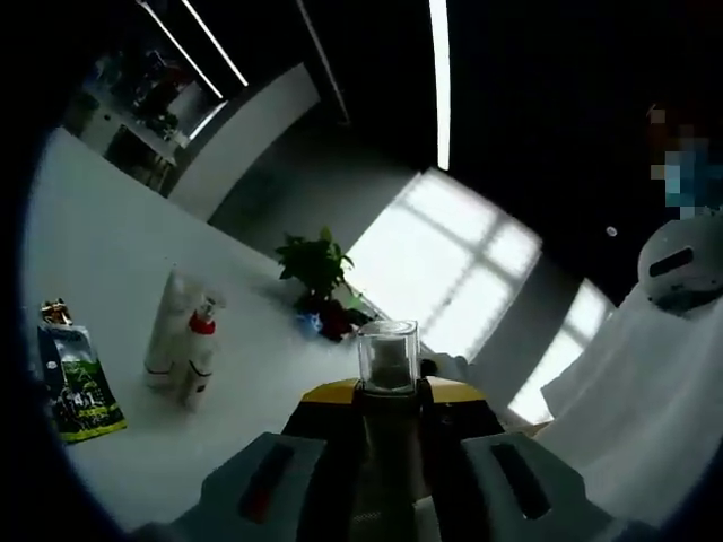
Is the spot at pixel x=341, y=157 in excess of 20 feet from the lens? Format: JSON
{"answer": false}
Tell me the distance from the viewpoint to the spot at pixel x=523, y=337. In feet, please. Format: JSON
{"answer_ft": 7.0}
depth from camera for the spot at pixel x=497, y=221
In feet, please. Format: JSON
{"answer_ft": 8.1}
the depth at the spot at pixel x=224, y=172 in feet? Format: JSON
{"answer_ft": 6.9}
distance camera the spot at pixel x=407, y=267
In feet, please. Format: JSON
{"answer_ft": 8.1}
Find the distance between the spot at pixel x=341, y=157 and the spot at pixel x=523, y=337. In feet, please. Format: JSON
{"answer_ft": 10.1}
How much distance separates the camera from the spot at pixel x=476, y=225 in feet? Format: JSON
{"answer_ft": 8.1}
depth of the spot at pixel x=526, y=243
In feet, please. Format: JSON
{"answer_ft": 7.7}
